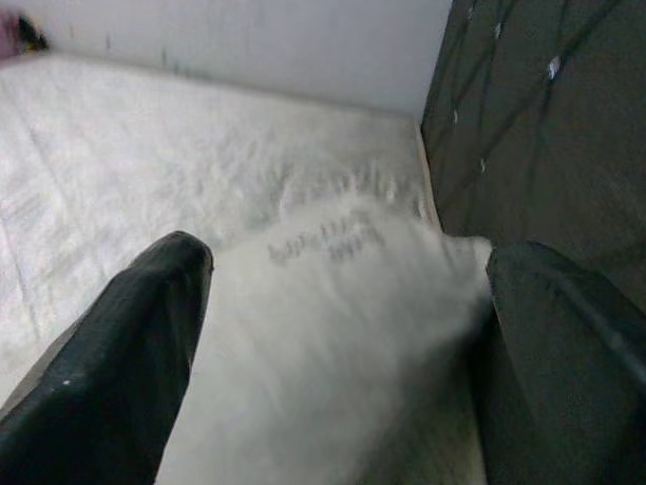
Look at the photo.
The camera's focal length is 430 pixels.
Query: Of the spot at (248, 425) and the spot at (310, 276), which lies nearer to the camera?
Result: the spot at (248, 425)
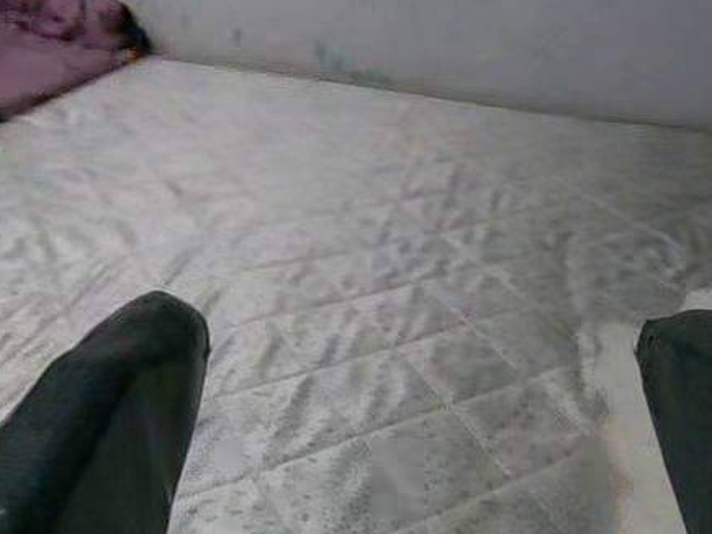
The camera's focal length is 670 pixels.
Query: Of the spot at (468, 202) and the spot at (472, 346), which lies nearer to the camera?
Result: the spot at (472, 346)
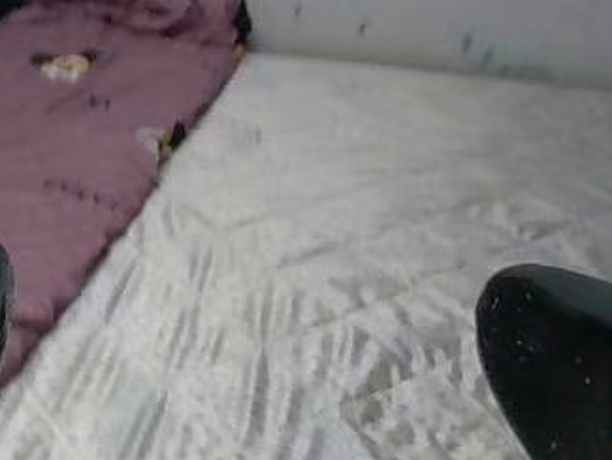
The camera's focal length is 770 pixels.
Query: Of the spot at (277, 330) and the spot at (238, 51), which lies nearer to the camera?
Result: the spot at (277, 330)
